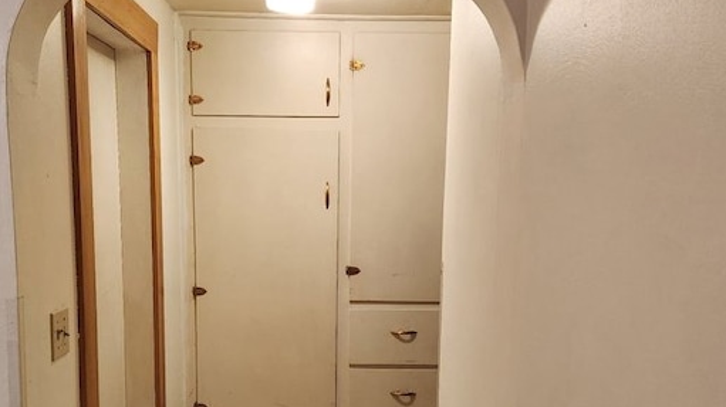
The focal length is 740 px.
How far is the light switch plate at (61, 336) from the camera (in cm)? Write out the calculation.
Opposite edges: (59, 311), (61, 360)
Real span ≈ 11.3 cm
Apparent span = √((61 − 59)² + (360 − 311)²) = 49 px
Depth = focal length × real span ÷ apparent span = 740 × 11.3 ÷ 49 = 170.7 cm
